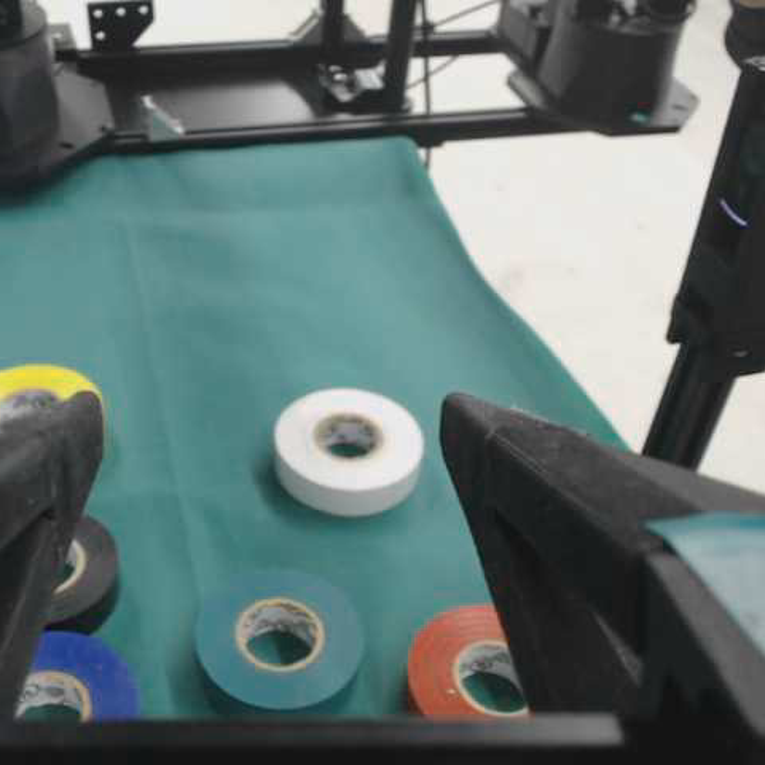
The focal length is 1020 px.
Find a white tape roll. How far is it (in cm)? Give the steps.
Pixel: (349, 447)
Edges: (274, 452), (423, 452)
Apparent size = 423 - 274 = 149 px
Physical size ~ 7.5 cm
Distance = focal length * physical size / apparent size = 1020 * 7.5 / 149 = 51.3 cm
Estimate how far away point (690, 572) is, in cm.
9.2
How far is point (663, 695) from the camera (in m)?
0.096
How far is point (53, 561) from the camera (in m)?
0.141
